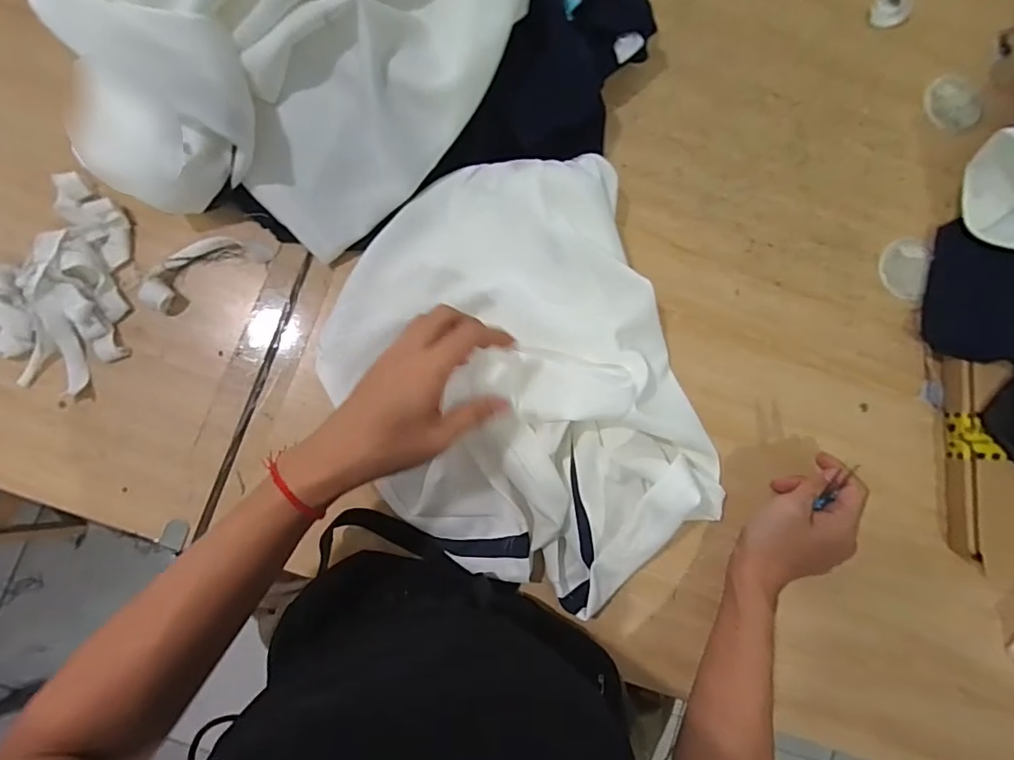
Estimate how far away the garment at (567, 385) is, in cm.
48.3
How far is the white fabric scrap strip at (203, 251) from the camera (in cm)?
50.4
